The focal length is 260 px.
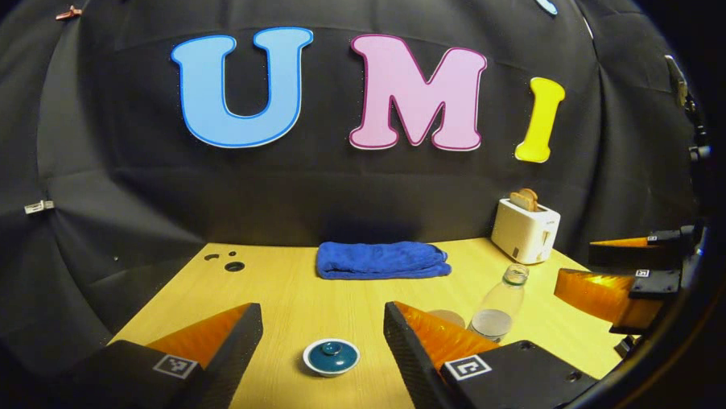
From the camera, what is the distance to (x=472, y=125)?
0.611 metres

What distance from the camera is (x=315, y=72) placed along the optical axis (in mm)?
496

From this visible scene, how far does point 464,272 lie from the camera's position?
626mm

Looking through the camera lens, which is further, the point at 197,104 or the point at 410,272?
the point at 410,272

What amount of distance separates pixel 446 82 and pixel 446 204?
38.1 centimetres

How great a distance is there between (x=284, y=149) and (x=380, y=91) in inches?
10.90

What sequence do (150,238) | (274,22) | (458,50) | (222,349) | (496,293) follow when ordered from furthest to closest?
(150,238) > (458,50) > (274,22) > (496,293) > (222,349)

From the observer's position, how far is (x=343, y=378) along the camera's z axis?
315mm

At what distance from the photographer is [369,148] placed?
1.952 feet

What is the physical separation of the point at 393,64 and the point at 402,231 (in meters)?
0.508

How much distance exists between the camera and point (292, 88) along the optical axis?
49.9 centimetres

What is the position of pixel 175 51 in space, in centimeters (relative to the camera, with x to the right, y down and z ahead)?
(-42.9, -41.8, 37.7)

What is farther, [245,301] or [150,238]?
[150,238]

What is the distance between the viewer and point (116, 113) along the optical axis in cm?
39.7

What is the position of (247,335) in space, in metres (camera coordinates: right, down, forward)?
(-0.060, 0.085, 0.114)

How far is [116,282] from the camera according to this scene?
18.94 inches

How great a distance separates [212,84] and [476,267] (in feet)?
2.804

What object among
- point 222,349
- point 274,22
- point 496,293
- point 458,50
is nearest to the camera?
point 222,349

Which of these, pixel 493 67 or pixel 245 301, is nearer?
pixel 245 301

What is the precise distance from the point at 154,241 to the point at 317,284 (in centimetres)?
52.9

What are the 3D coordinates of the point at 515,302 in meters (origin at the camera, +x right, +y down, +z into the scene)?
(0.194, 0.138, 0.254)

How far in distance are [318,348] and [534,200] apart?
2.305ft

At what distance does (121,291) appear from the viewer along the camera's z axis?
19.37 inches
